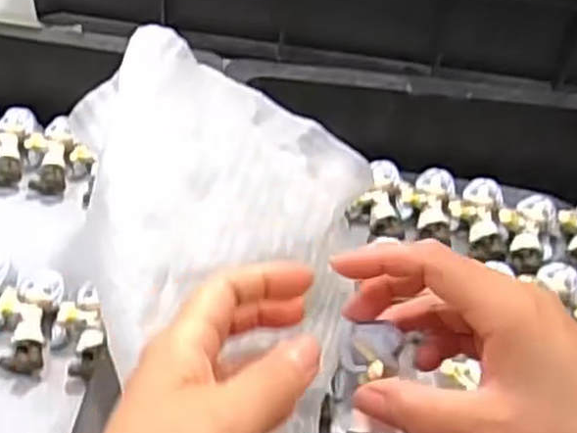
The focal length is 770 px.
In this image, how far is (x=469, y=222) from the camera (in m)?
0.551

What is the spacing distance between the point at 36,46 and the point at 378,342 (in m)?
0.336

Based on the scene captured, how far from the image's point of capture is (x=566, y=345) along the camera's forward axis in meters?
0.299

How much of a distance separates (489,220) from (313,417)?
0.683ft

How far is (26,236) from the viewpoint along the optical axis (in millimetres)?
510

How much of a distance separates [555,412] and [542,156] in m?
0.320

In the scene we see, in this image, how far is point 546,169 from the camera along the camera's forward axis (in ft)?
1.895

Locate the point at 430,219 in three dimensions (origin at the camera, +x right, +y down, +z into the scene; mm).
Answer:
(98, 2, 546)

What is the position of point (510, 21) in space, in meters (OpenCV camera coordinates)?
(0.172, -0.153, 0.607)

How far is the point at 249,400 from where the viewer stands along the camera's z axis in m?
0.254

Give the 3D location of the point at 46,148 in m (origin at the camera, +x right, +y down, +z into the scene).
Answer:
(-0.174, -0.049, 0.540)

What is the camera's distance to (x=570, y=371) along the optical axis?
0.965ft

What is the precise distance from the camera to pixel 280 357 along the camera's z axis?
284 millimetres

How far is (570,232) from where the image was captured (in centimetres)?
55.2

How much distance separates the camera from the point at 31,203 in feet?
1.735
